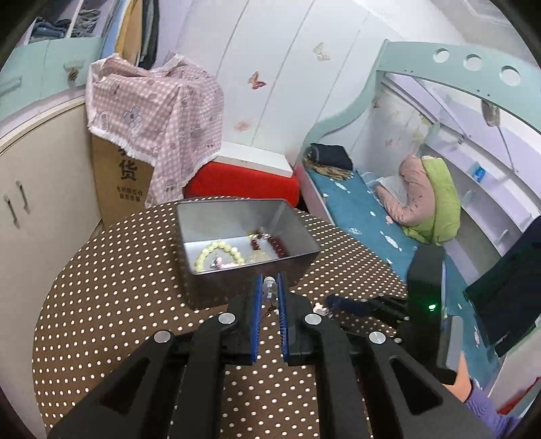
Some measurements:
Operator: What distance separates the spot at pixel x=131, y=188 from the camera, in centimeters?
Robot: The spot at pixel x=131, y=188 sits about 81.6 centimeters away.
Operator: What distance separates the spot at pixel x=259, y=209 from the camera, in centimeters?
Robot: The spot at pixel x=259, y=209 sits about 27.3 centimeters away.
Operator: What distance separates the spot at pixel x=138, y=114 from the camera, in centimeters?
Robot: The spot at pixel x=138, y=114 sits about 58.1 centimeters away.
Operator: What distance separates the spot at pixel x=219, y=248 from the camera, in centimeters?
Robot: The spot at pixel x=219, y=248 sits about 26.6 centimeters away.
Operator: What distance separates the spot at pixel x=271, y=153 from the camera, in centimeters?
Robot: The spot at pixel x=271, y=153 sits about 153.4 centimeters away.
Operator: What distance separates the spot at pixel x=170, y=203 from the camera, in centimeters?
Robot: The spot at pixel x=170, y=203 sits about 30.3 centimeters away.
